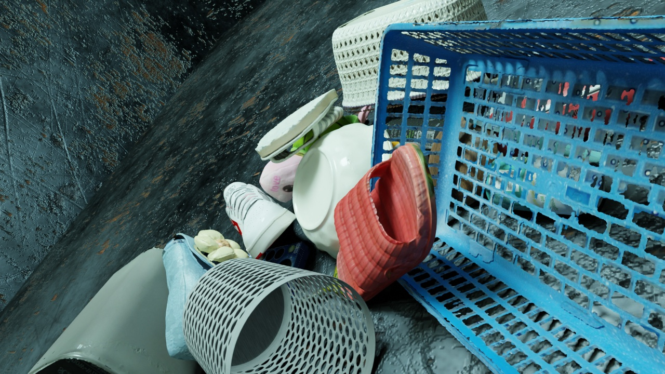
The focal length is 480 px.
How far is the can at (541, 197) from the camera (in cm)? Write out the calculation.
Opposite edges: (493, 201), (602, 198)
Real size parallel to the image plane ≈ 10.7 cm
Apparent size = sqrt((602 - 493)^2 + (201 - 198)^2) = 109 px
Depth = focal length * real size / apparent size = 480 * 10.7 / 109 = 47.1 cm
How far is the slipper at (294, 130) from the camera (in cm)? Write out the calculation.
Opposite edges: (256, 151), (337, 94)
Real size parallel to the image plane ≈ 15.0 cm
Apparent size = sqrt((337 - 256)^2 + (151 - 94)^2) = 99 px
Depth = focal length * real size / apparent size = 480 * 15.0 / 99 = 72.7 cm
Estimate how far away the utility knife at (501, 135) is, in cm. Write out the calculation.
Opposite edges: (459, 134), (609, 139)
Real size parallel to the image plane ≈ 15.6 cm
Apparent size = sqrt((609 - 459)^2 + (139 - 134)^2) = 150 px
Depth = focal length * real size / apparent size = 480 * 15.6 / 150 = 49.9 cm
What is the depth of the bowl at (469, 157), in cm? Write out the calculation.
Opposite edges: (434, 143), (488, 198)
Real size parallel to the image plane ≈ 8.9 cm
Apparent size = sqrt((488 - 434)^2 + (198 - 143)^2) = 77 px
Depth = focal length * real size / apparent size = 480 * 8.9 / 77 = 55.5 cm
